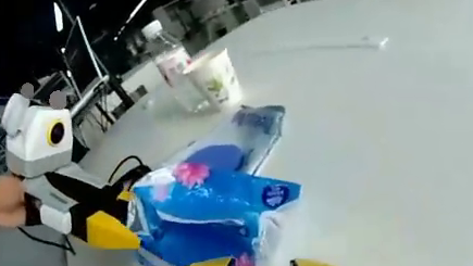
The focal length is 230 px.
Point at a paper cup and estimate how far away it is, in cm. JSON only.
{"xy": [212, 75], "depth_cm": 29.9}
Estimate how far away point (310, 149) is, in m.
0.208
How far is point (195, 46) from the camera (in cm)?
443.8
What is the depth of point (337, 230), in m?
0.143
